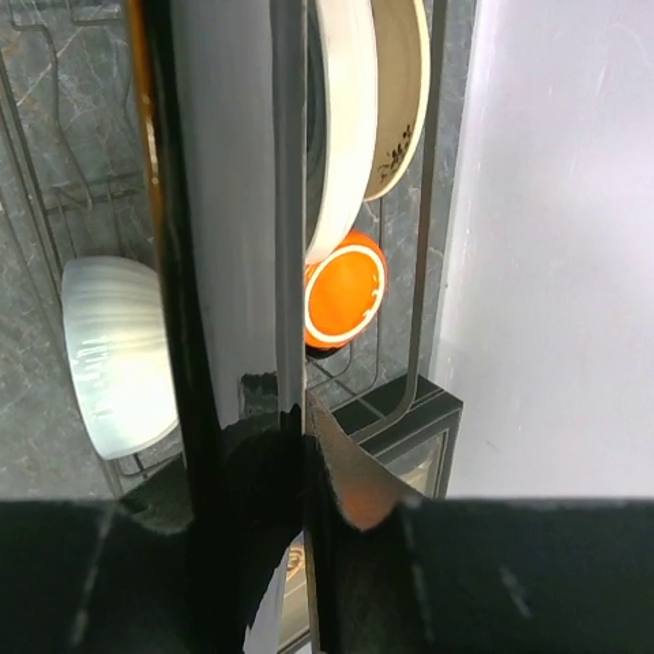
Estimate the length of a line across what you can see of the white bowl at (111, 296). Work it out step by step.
Actual size ≈ 10.9 cm
Edges: (104, 256), (132, 453)
Apparent size = √((132 − 104)² + (453 − 256)²) = 199 px
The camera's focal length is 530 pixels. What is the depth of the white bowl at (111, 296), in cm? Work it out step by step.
Depth = focal length × actual size ÷ apparent size = 530 × 10.9 ÷ 199 = 29.0 cm
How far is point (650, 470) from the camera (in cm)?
51.1
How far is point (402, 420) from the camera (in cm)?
56.4
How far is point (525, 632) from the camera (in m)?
0.029
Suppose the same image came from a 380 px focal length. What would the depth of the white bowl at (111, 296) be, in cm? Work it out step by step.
Depth = focal length × actual size ÷ apparent size = 380 × 10.9 ÷ 199 = 20.8 cm
